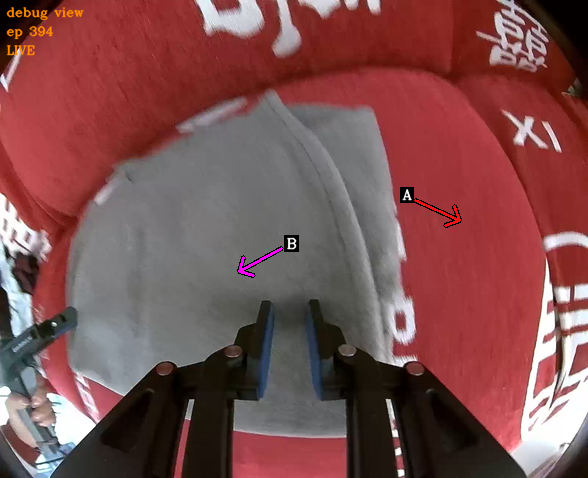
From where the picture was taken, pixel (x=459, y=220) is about 13.4 centimetres away.
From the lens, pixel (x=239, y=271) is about 16.1 centimetres away.
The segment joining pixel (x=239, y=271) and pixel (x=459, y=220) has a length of 17.0 centimetres.
